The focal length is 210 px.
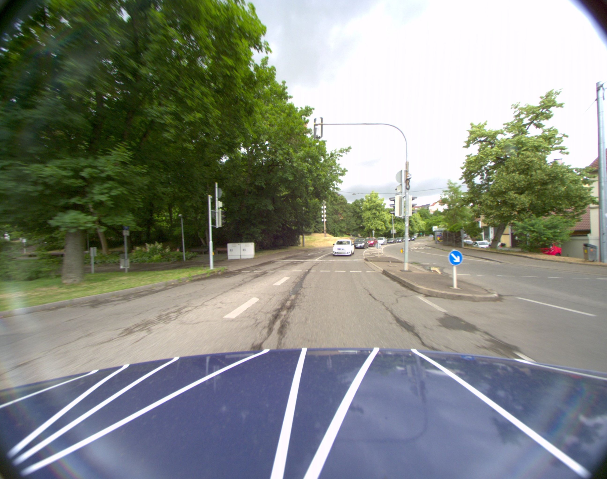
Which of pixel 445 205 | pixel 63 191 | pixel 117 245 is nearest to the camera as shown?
pixel 63 191

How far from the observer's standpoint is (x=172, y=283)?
8693 millimetres

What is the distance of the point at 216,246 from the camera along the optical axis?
114 feet

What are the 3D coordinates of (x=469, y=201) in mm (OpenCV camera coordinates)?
(16315, -4023, 21040)

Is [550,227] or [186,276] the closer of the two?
[186,276]

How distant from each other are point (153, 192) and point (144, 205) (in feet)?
3.00

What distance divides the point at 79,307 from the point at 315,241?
37703 millimetres

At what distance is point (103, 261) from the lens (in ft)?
58.7

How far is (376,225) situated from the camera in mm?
62018

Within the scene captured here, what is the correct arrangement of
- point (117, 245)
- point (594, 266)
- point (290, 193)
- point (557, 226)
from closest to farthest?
1. point (594, 266)
2. point (557, 226)
3. point (290, 193)
4. point (117, 245)

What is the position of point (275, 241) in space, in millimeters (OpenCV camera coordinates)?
(-4152, -8, 30665)

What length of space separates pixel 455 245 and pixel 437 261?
49.3 ft

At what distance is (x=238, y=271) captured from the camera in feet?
39.4

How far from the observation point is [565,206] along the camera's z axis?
13426 mm

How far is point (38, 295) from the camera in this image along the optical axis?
7590mm

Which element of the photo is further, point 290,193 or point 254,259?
point 290,193

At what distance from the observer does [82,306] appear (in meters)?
6.28

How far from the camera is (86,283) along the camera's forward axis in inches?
365

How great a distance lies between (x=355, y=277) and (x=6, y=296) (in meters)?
13.2

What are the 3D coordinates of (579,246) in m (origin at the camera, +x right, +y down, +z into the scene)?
(16.35, 0.26, 12.69)

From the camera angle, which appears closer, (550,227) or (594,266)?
(594,266)

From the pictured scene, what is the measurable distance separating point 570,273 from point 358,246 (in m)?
21.9

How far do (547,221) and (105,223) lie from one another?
23418 mm
